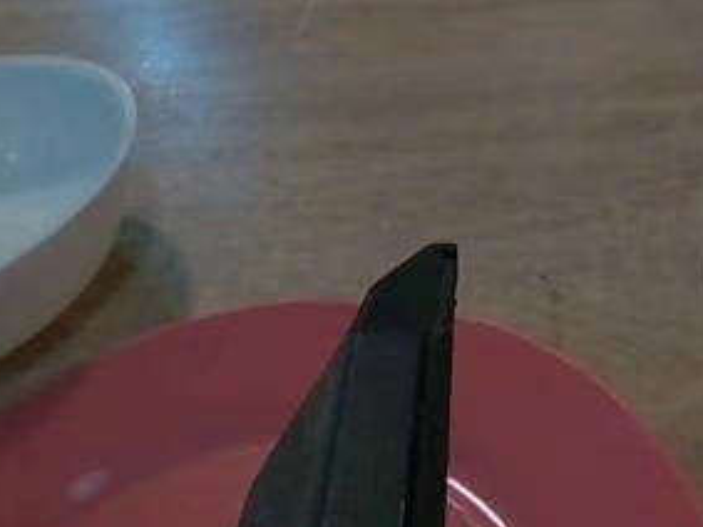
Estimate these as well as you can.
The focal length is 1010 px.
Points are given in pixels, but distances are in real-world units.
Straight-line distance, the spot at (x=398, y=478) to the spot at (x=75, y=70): 33 cm.
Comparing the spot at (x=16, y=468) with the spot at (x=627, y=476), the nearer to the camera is the spot at (x=627, y=476).
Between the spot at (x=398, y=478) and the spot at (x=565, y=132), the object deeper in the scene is the spot at (x=565, y=132).
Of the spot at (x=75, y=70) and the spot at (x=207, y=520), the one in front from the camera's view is the spot at (x=207, y=520).
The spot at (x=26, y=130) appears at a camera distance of 39 cm.
